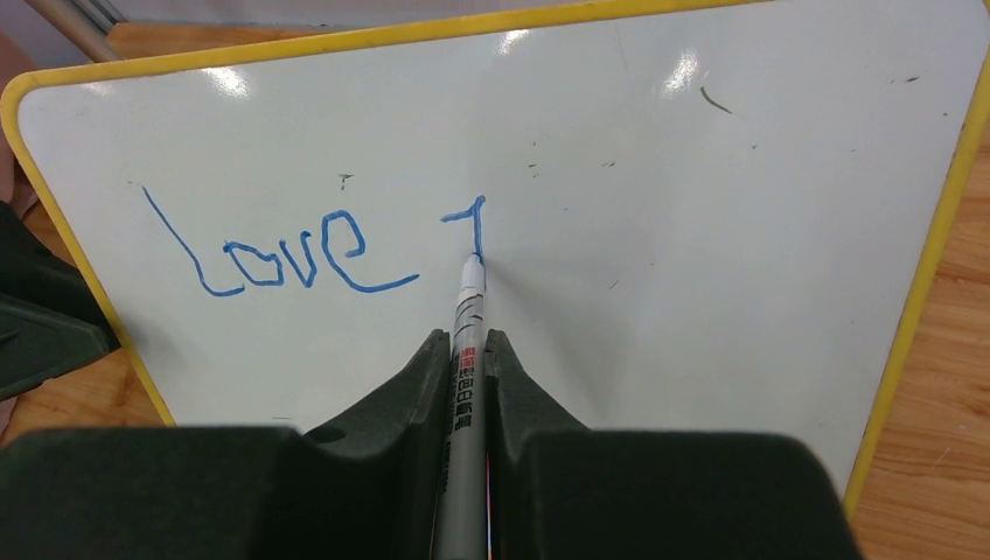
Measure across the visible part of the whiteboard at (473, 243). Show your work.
Actual size ≈ 33.4 cm
Edges: (78, 243), (924, 243)
Apparent size = 924 - 78 = 846 px
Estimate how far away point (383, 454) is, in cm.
5.8
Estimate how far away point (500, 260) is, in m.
0.20
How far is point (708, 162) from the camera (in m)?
0.17
